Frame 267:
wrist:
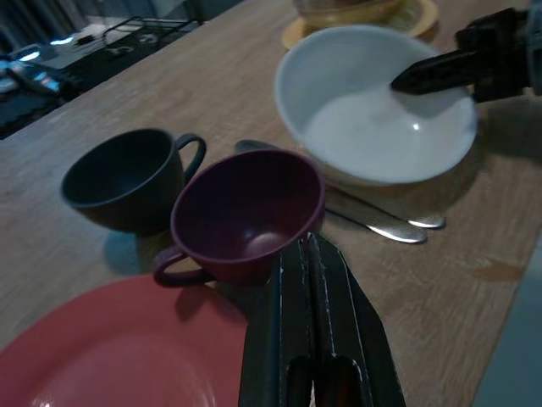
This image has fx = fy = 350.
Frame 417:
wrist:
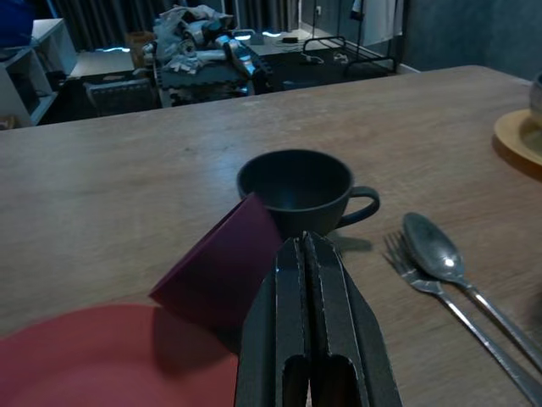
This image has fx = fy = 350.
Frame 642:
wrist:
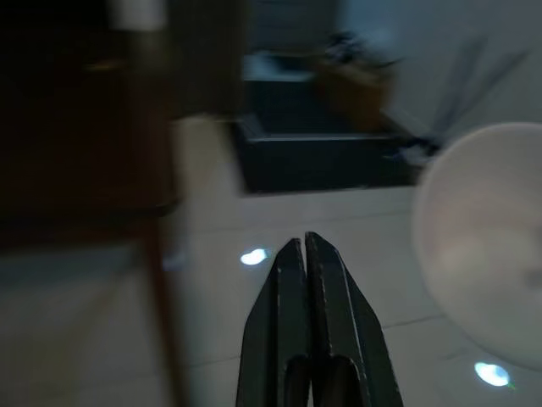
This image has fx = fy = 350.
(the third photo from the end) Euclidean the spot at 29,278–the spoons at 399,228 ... 31 cm
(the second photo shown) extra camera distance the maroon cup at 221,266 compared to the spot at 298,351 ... 13 cm
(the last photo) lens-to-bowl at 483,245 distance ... 16 cm
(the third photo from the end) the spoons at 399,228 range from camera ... 24 cm
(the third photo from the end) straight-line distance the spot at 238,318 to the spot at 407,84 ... 24 cm
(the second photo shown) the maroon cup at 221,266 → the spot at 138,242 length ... 17 cm
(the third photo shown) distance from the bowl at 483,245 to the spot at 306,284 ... 12 cm
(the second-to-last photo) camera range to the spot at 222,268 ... 20 cm
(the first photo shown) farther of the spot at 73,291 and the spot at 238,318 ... the spot at 73,291
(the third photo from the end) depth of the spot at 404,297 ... 21 cm
